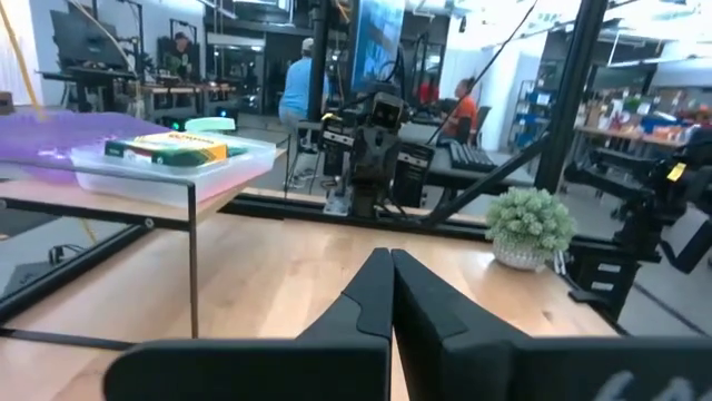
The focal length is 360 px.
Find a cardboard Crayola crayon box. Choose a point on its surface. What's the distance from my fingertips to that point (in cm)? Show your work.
Where the fingertips would meet: at (392, 266), depth ≈ 11.0 cm
Cardboard Crayola crayon box: at (179, 149), depth ≈ 36.3 cm
Ahead = object depth - fingertip depth = 36.3 - 11.0 = 25.3 cm
Right of the fingertips ≈ -19.2 cm
Down from the fingertips ≈ -7.4 cm
Total distance = √(ahead² + right² + down²) = √(25.3² + (-19.2)² + (-7.4)²) = 32.6 cm
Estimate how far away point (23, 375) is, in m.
0.307
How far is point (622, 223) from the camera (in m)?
0.819
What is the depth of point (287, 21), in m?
4.377
